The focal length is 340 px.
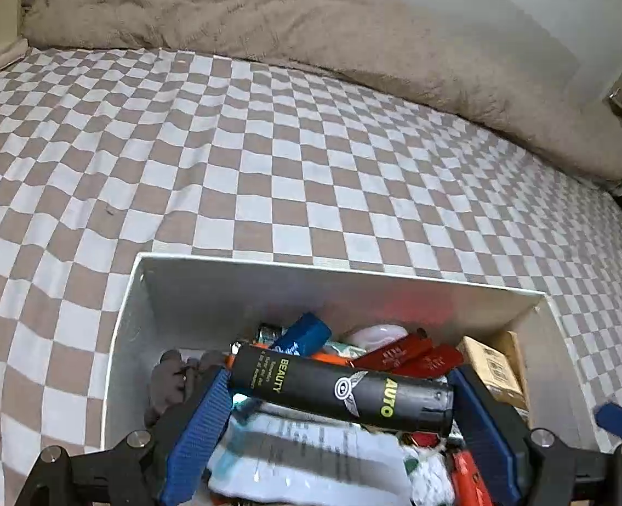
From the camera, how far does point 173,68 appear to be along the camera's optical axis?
20.31 inches

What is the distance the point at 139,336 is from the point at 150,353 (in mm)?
30

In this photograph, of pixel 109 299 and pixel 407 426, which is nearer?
pixel 407 426

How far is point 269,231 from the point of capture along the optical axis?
347 mm

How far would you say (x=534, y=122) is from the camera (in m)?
0.72

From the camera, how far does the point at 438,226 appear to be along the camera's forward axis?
0.44m

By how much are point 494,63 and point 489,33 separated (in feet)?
1.04

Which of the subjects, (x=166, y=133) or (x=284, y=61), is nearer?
(x=166, y=133)

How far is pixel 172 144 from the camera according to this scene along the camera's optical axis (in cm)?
38.7

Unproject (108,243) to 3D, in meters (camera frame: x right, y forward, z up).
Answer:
(-0.193, 0.281, 0.012)

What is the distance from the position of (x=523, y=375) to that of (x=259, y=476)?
0.784 feet

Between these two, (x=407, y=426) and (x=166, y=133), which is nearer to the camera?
(x=407, y=426)

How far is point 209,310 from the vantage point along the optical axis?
0.20m

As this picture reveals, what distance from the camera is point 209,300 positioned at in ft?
0.64

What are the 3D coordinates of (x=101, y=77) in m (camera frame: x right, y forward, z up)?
(-0.363, 0.440, 0.308)

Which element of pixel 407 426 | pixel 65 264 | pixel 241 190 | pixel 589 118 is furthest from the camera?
pixel 589 118

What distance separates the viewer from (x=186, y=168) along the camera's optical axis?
0.37 m

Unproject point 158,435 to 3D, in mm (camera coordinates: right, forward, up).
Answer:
(-42, 74, -47)

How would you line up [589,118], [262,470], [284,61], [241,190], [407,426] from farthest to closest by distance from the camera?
[589,118] > [284,61] > [241,190] > [262,470] > [407,426]

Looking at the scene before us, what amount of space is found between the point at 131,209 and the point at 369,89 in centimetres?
59.2

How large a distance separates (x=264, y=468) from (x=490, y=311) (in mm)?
212

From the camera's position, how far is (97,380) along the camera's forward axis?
206 millimetres

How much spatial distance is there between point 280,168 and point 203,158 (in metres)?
0.10
